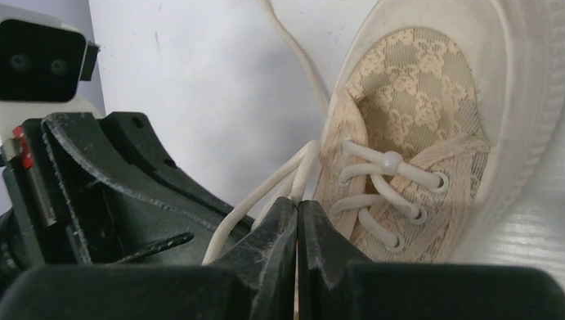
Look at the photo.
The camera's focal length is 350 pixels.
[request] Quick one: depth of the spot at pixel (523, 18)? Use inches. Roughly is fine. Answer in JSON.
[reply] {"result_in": 4}
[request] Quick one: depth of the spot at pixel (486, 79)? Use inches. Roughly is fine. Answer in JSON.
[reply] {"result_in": 5}
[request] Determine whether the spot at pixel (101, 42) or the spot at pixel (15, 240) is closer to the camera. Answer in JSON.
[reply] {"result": "spot at pixel (15, 240)"}
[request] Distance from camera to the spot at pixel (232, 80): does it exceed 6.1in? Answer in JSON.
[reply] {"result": true}
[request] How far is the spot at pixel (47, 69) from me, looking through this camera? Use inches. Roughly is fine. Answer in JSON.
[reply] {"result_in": 8}
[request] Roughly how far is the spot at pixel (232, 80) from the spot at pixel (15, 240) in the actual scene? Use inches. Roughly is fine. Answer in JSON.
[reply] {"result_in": 8}
